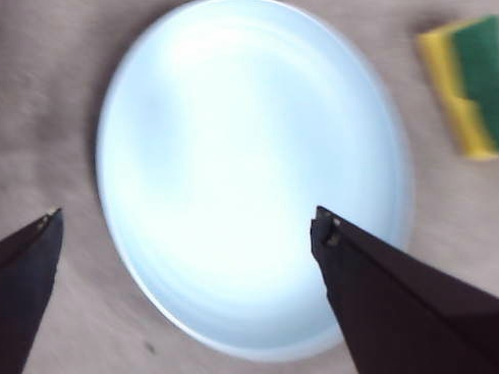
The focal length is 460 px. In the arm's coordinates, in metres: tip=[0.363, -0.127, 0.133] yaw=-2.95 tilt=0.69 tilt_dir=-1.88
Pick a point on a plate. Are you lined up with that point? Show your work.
Plate: pixel (253, 170)
Going straight down, the gripper lands at: (101, 233)
Gap right in the picture ~ 0.093 m
Gap up in the picture ~ 0.037 m
Picture right, in the arm's axes = (cos(yaw), sin(yaw)) = (cos(-2.95), sin(-2.95)) = (-0.982, -0.190)
Picture up, in the arm's axes = (-sin(yaw), cos(yaw)) = (0.190, -0.982)
Move = gap right * picture right + gap up * picture up = 0.093 * (-0.982, -0.190) + 0.037 * (0.190, -0.982) = (-0.084, -0.054) m
Target = tip + move = (0.363, -0.127) + (-0.084, -0.054) = (0.279, -0.181) m
Distance to move = sqrt((-0.084)**2 + (-0.054)**2) = 0.100 m
Lined up (within 0.02 m)? 0.100 >= 0.02, so no
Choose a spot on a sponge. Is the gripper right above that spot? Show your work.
Sponge: pixel (469, 84)
Going straight down, the gripper lands at: (101, 233)
Gap right in the picture ~ 0.279 m
Gap up in the picture ~ 0.112 m
Picture right, in the arm's axes = (cos(yaw), sin(yaw)) = (cos(-2.95), sin(-2.95)) = (-0.982, -0.190)
Picture up, in the arm's axes = (-sin(yaw), cos(yaw)) = (0.190, -0.982)
Move = gap right * picture right + gap up * picture up = 0.279 * (-0.982, -0.190) + 0.112 * (0.190, -0.982) = (-0.253, -0.163) m
Target = tip + move = (0.363, -0.127) + (-0.253, -0.163) = (0.110, -0.290) m
Distance to move = sqrt((-0.253)**2 + (-0.163)**2) = 0.301 m
Lined up (within 0.02 m)? 0.301 >= 0.02, so no
